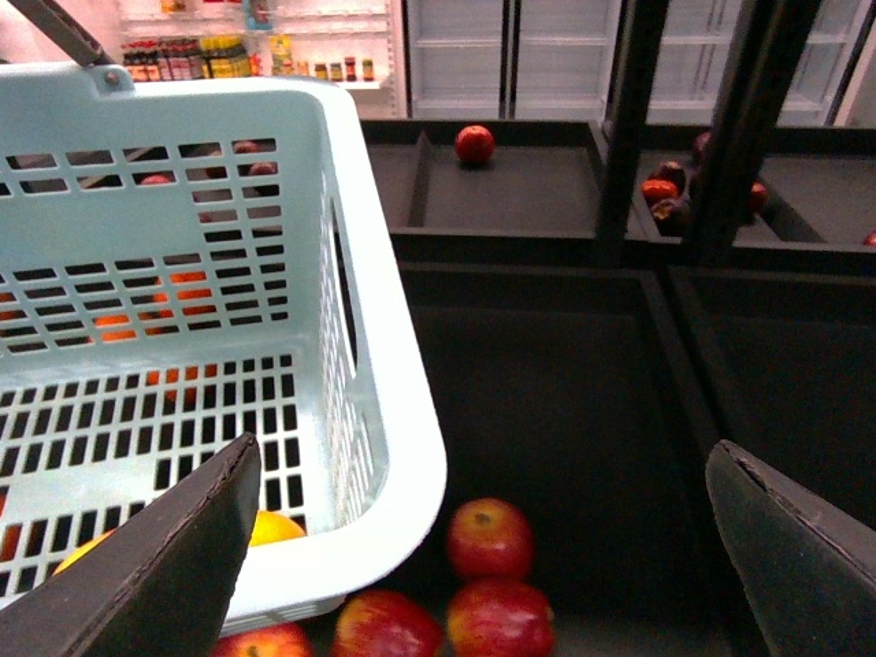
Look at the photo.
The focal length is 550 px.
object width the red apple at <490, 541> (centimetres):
6.0
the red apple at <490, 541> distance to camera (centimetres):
44.1
